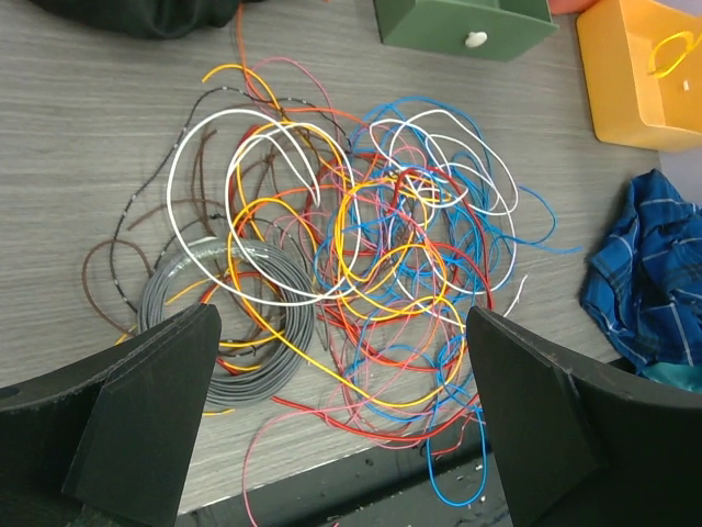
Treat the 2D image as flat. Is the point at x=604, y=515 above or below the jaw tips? In the 2D image, the point at x=604, y=515 is below the jaw tips.
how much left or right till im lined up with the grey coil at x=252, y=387 6.6cm left, more or less.
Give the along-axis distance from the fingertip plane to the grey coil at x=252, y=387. It's 4.6cm.
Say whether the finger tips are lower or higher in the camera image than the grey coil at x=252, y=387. In the camera image, the finger tips appear higher than the grey coil at x=252, y=387.
